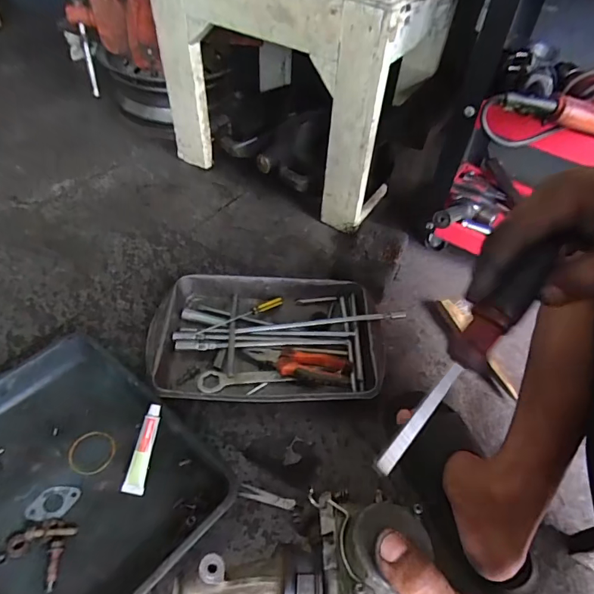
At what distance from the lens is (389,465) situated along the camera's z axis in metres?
0.28

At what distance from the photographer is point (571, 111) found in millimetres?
542

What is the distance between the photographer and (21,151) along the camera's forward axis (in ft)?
3.81

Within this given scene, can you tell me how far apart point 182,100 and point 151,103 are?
229mm

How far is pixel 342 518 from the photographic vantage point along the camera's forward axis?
26.2 cm

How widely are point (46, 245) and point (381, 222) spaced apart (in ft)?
2.21

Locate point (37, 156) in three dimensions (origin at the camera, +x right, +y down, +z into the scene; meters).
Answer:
(-0.664, -0.359, 1.172)

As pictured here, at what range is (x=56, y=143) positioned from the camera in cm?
119.7

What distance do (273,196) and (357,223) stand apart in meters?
0.21

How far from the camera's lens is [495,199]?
90.6cm

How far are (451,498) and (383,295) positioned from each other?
373mm

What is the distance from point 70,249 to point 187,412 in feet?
1.47

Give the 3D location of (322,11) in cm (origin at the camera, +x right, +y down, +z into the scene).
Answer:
(4.3, -46.4, 71.3)

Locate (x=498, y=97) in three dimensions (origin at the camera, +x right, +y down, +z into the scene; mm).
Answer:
(267, -261, 555)

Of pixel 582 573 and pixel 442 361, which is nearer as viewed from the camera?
pixel 582 573

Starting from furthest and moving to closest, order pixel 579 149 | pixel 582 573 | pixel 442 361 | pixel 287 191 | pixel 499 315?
pixel 287 191 → pixel 442 361 → pixel 579 149 → pixel 582 573 → pixel 499 315

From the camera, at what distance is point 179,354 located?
0.70m

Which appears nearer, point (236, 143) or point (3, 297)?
point (3, 297)

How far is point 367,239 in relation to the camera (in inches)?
34.07

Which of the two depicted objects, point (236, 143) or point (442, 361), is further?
point (236, 143)

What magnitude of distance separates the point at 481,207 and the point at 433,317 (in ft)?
0.92

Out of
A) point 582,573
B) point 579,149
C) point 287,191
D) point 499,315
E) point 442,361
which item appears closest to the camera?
point 499,315

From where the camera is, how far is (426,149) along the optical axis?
845 mm
